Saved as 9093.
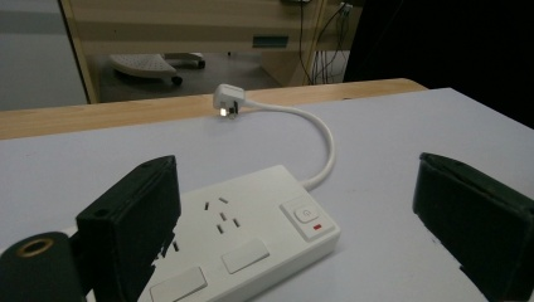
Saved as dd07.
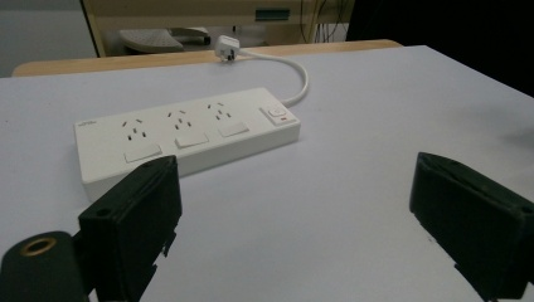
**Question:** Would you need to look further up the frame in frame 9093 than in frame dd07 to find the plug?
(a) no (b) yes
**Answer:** a

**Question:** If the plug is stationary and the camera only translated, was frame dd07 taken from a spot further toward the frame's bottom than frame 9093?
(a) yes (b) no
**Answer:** a

